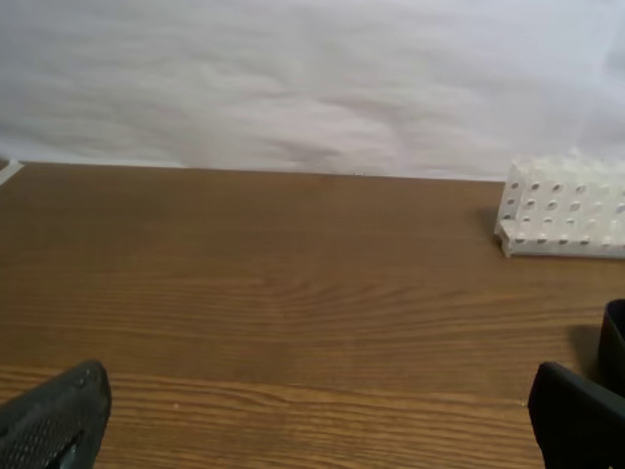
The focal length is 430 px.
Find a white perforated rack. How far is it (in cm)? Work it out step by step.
Position in the image: (585, 207)
Endpoints: (602, 255), (606, 162)
Size in the image = sqrt((606 - 602)^2 + (255 - 162)^2) = 93 px
Actual size: about 9.8 cm
Distance from the camera = focal length * actual size / size in the image = 430 * 9.8 / 93 = 45.3 cm
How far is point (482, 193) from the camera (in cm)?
58.6
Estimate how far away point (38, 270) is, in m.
0.427
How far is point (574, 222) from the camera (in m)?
0.442
